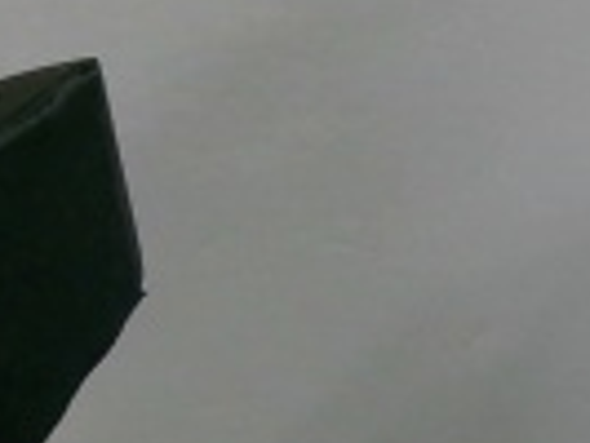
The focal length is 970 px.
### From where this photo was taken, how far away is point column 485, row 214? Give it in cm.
about 16.9cm

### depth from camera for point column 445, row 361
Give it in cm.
about 16.0cm

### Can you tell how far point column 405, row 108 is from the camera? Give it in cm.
about 18.0cm

